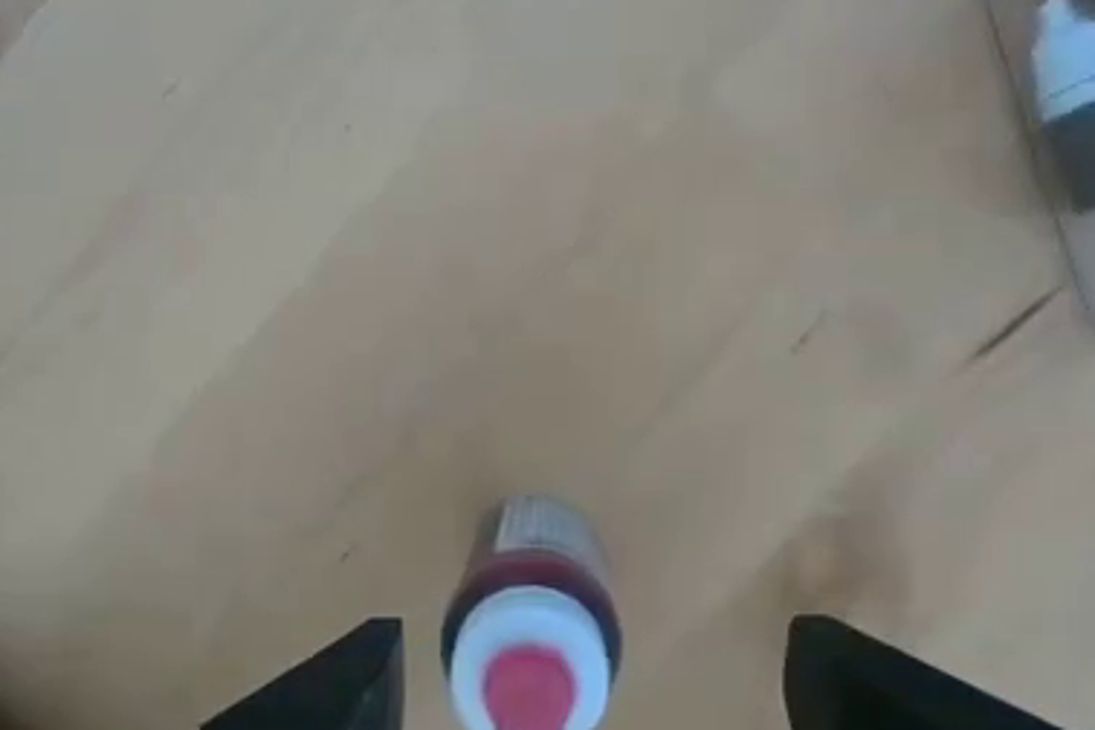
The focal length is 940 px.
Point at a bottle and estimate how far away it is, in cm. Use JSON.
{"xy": [528, 624], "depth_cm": 15.6}
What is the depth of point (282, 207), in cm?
24.2
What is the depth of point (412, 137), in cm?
23.8
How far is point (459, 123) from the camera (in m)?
0.238
